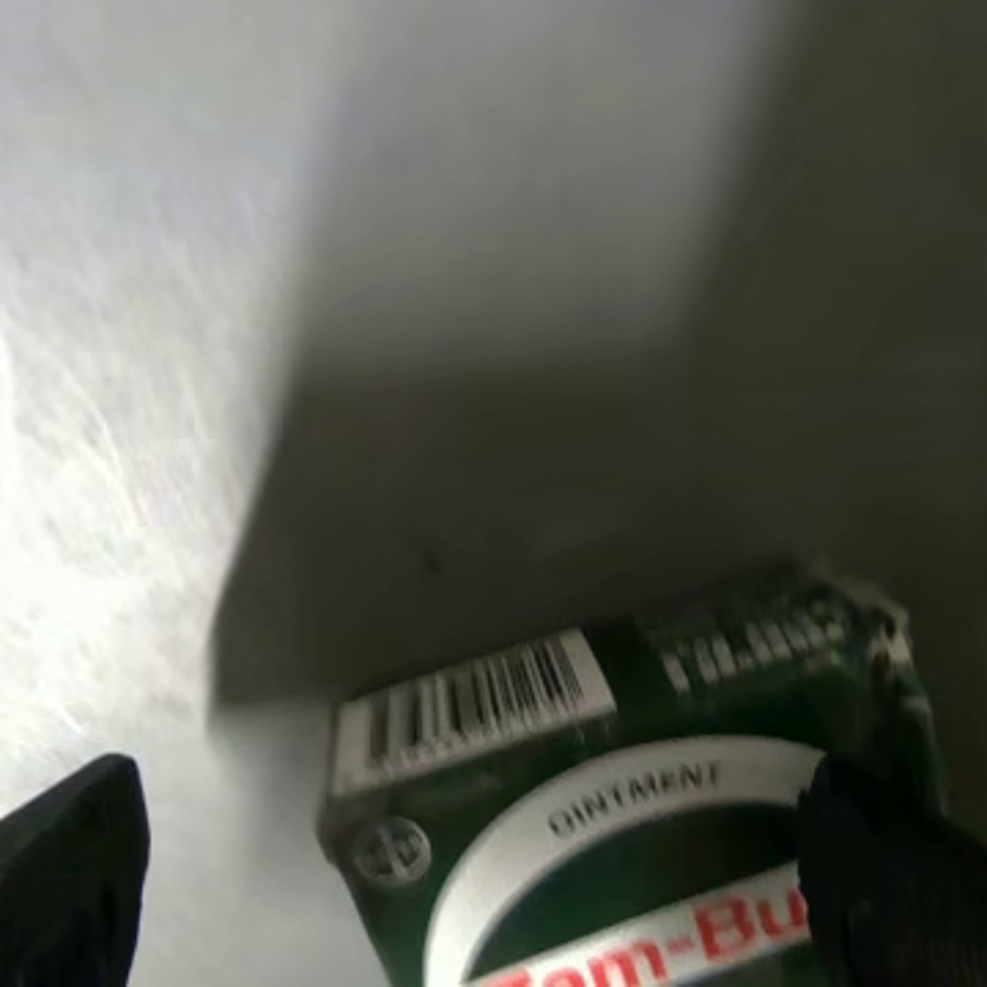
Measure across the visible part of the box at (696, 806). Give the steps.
True size ≈ 6.1 cm
Opposite edges: (360, 910), (931, 734)
Size in the image = sqrt((931 - 360)^2 + (910 - 734)^2) = 598 px
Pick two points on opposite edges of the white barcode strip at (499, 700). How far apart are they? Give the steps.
True size ≈ 3.0 cm
Opposite edges: (335, 753), (596, 669)
Size in the image = sqrt((596 - 335)^2 + (753 - 669)^2) = 274 px
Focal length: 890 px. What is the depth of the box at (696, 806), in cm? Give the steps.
Depth = focal length * true size / size in the image = 890 * 6.1 / 598 = 9.1 cm
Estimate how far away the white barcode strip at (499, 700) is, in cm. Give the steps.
Depth = focal length * true size / size in the image = 890 * 3.0 / 274 = 9.7 cm
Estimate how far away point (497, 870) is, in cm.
9.1
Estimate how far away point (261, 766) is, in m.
0.110
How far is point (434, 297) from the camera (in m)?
0.095
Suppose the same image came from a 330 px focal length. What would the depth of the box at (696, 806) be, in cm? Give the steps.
Depth = focal length * true size / size in the image = 330 * 6.1 / 598 = 3.4 cm
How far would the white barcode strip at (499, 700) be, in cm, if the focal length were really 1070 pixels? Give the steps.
Depth = focal length * true size / size in the image = 1070 * 3.0 / 274 = 11.7 cm
